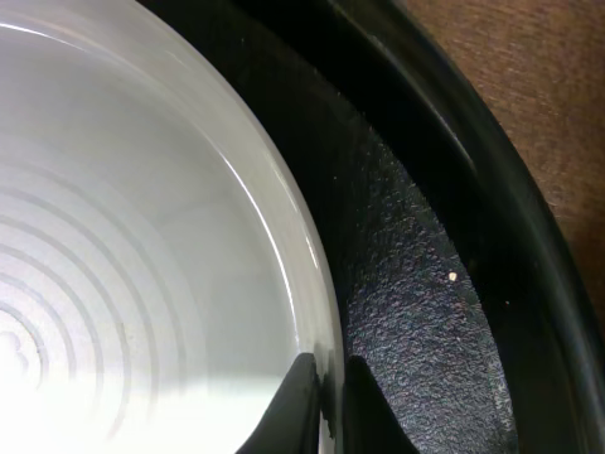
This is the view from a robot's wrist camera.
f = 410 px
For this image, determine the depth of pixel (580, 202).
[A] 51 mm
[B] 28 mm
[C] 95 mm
C
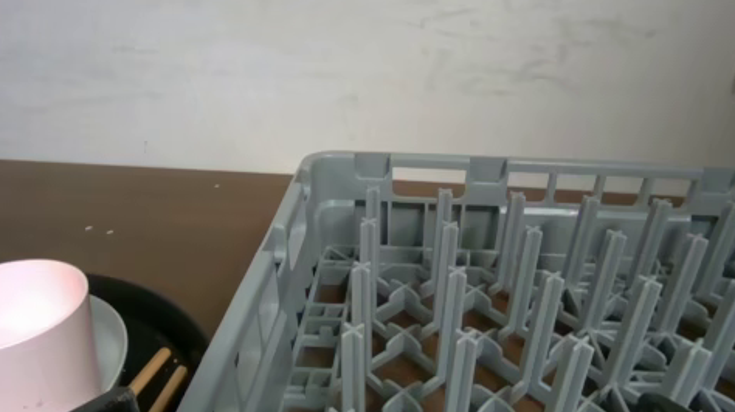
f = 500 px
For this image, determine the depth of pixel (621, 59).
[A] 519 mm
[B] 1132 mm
A
